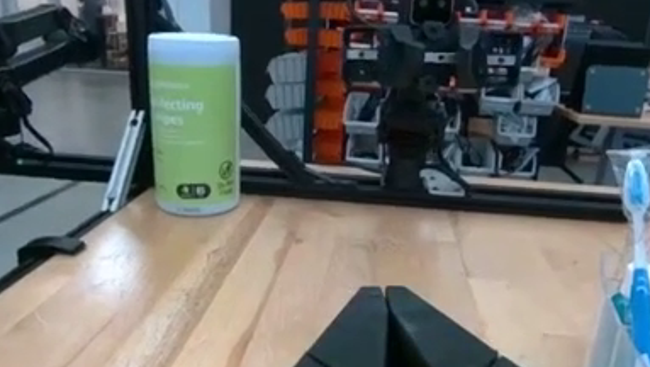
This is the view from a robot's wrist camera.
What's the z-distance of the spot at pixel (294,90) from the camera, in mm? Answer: 3044 mm or so.
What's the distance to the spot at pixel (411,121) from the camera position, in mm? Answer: Roughly 725 mm.
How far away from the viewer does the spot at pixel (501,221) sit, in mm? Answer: 707 mm or so.
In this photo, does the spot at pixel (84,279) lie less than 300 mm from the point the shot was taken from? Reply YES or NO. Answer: NO.
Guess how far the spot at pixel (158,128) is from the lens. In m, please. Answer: The camera is 0.665 m from the spot at pixel (158,128).
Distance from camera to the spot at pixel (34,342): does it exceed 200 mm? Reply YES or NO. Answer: YES.
